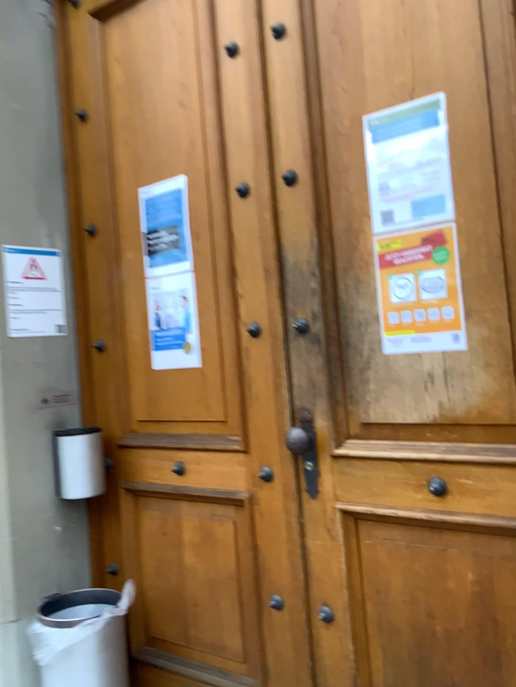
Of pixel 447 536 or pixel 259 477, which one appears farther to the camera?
pixel 259 477

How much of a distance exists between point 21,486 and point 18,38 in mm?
1490

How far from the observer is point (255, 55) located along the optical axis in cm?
194

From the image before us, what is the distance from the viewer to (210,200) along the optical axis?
6.81ft

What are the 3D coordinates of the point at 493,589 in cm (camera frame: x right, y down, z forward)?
(53, 55, 160)

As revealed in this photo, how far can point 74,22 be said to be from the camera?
8.00ft

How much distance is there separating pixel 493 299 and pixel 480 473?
1.30 ft

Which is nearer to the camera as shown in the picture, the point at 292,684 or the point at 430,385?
the point at 430,385

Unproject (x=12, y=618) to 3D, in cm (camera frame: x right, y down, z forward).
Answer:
(-77, 86, 223)

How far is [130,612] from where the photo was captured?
7.72 ft

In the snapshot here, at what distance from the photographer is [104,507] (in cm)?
245

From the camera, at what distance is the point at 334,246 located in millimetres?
1800

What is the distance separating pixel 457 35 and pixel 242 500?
1.35 m

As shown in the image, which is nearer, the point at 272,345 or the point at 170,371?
the point at 272,345

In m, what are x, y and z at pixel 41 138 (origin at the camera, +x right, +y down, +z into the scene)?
(-0.75, -0.71, 2.37)

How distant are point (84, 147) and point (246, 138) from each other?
0.75 meters

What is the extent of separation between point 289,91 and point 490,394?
3.11 feet

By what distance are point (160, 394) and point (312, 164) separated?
89 cm

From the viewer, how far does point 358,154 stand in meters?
1.74

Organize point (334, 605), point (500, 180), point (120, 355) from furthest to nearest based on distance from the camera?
1. point (120, 355)
2. point (334, 605)
3. point (500, 180)

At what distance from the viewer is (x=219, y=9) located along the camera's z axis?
2.01 metres

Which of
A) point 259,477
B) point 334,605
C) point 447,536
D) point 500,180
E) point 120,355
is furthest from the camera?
point 120,355

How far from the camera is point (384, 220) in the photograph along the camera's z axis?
171 cm
